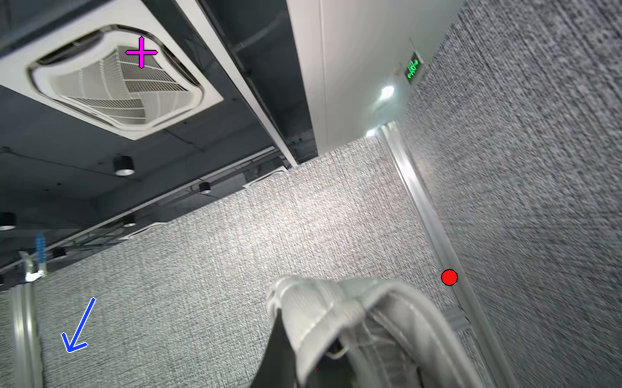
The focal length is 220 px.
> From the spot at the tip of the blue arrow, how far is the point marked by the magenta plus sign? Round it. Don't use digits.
One hundred forty-six centimetres
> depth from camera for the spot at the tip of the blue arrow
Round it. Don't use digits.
Sixty-six centimetres
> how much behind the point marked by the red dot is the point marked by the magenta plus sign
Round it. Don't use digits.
Eighty-three centimetres
